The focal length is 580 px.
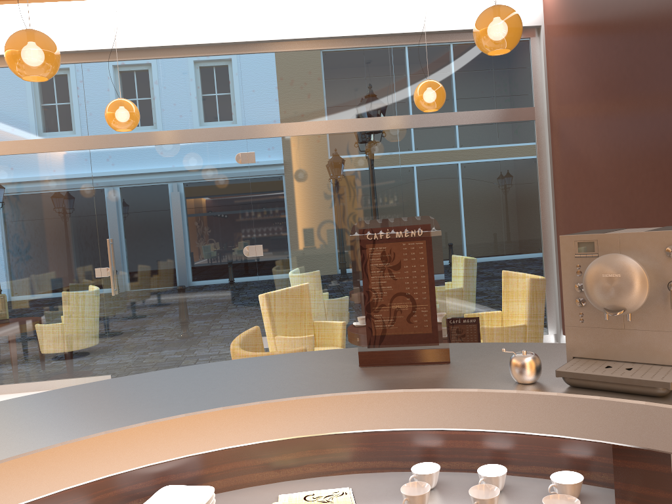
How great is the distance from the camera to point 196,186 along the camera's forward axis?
621 cm

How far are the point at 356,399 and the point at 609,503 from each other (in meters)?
0.63

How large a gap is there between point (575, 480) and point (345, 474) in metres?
0.59

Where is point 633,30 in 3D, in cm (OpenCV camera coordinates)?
(241, -179, 471)

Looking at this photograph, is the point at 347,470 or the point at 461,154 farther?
the point at 461,154

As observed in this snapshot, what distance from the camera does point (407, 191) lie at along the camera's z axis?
6376 millimetres

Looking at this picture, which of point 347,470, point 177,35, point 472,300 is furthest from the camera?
point 472,300

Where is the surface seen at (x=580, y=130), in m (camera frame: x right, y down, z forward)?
(2.40, -1.20, 5.73)

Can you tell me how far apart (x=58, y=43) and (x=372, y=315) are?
5.70m

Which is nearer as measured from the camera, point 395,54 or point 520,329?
point 520,329

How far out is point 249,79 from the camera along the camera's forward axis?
6.20 metres

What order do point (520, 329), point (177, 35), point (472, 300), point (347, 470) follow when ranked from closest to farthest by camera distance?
1. point (347, 470)
2. point (520, 329)
3. point (177, 35)
4. point (472, 300)

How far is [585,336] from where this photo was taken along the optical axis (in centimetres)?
139

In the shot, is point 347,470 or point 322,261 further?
point 322,261

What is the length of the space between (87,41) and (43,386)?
11.9 feet

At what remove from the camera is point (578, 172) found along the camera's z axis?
5.84 metres

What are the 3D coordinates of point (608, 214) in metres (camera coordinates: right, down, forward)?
(2.50, -0.34, 5.33)

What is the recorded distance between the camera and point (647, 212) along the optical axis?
4.71 m

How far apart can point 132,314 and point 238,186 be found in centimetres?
178

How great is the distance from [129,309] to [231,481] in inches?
198

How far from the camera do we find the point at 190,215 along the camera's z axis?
622cm

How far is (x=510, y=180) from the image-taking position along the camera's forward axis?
21.2 ft

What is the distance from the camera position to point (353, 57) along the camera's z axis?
247 inches
